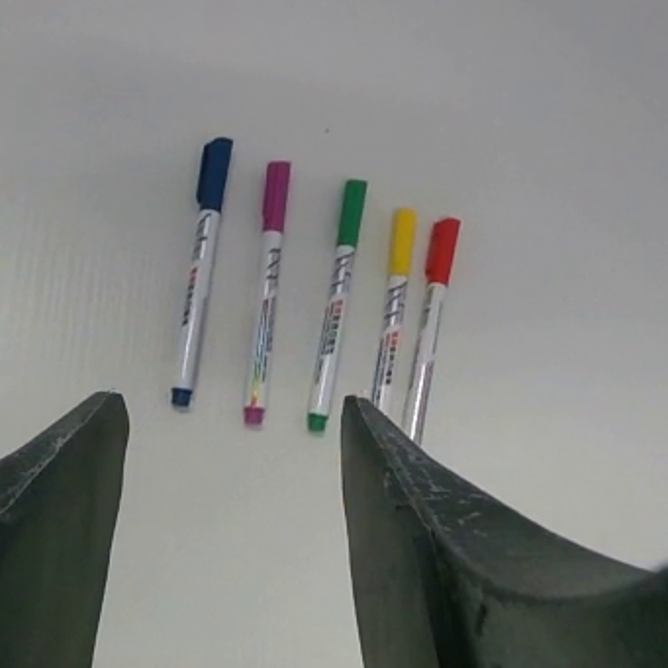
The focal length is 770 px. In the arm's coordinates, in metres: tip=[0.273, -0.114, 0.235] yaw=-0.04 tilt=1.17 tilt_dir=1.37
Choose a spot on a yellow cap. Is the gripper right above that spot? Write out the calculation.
Yellow cap: pixel (404, 220)
Where the gripper would land: (101, 482)
Offset right in the image ≈ 0.156 m
Offset up in the image ≈ 0.146 m
Image right, in the arm's axes = (cos(yaw), sin(yaw)) = (cos(-0.04), sin(-0.04)) = (0.999, -0.040)
Image up, in the arm's axes = (-sin(yaw), cos(yaw)) = (0.040, 0.999)
Move = offset right * image right + offset up * image up = 0.156 * (0.999, -0.040) + 0.146 * (0.040, 0.999) = (0.162, 0.140) m
New position = tip + move = (0.273, -0.114) + (0.162, 0.140) = (0.435, 0.026) m
Length of the move = sqrt(0.162^2 + 0.140^2) = 0.214 m
Lined up (within 0.02 m)? 0.214 >= 0.02, so no
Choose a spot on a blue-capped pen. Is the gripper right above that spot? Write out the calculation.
Blue-capped pen: pixel (216, 157)
Where the gripper would land: (101, 482)
Offset right in the image ≈ 0.047 m
Offset up in the image ≈ 0.166 m
Image right, in the arm's axes = (cos(yaw), sin(yaw)) = (cos(-0.04), sin(-0.04)) = (0.999, -0.040)
Image up, in the arm's axes = (-sin(yaw), cos(yaw)) = (0.040, 0.999)
Move = offset right * image right + offset up * image up = 0.047 * (0.999, -0.040) + 0.166 * (0.040, 0.999) = (0.054, 0.164) m
New position = tip + move = (0.273, -0.114) + (0.054, 0.164) = (0.327, 0.050) m
Length of the move = sqrt(0.054^2 + 0.164^2) = 0.173 m
Lined up (within 0.02 m)? 0.173 >= 0.02, so no
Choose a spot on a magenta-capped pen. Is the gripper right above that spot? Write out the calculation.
Magenta-capped pen: pixel (277, 171)
Where the gripper would land: (101, 482)
Offset right in the image ≈ 0.081 m
Offset up in the image ≈ 0.163 m
Image right, in the arm's axes = (cos(yaw), sin(yaw)) = (cos(-0.04), sin(-0.04)) = (0.999, -0.040)
Image up, in the arm's axes = (-sin(yaw), cos(yaw)) = (0.040, 0.999)
Move = offset right * image right + offset up * image up = 0.081 * (0.999, -0.040) + 0.163 * (0.040, 0.999) = (0.087, 0.160) m
New position = tip + move = (0.273, -0.114) + (0.087, 0.160) = (0.360, 0.046) m
Length of the move = sqrt(0.087^2 + 0.160^2) = 0.182 m
Lined up (within 0.02 m)? 0.182 >= 0.02, so no
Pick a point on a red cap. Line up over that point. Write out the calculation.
Red cap: pixel (443, 245)
Where the gripper would land: (101, 482)
Offset right in the image ≈ 0.182 m
Offset up in the image ≈ 0.135 m
Image right, in the arm's axes = (cos(yaw), sin(yaw)) = (cos(-0.04), sin(-0.04)) = (0.999, -0.040)
Image up, in the arm's axes = (-sin(yaw), cos(yaw)) = (0.040, 0.999)
Move = offset right * image right + offset up * image up = 0.182 * (0.999, -0.040) + 0.135 * (0.040, 0.999) = (0.187, 0.128) m
New position = tip + move = (0.273, -0.114) + (0.187, 0.128) = (0.460, 0.014) m
Length of the move = sqrt(0.187^2 + 0.128^2) = 0.227 m
Lined up before moving (within 0.02 m)? 0.227 >= 0.02, so no
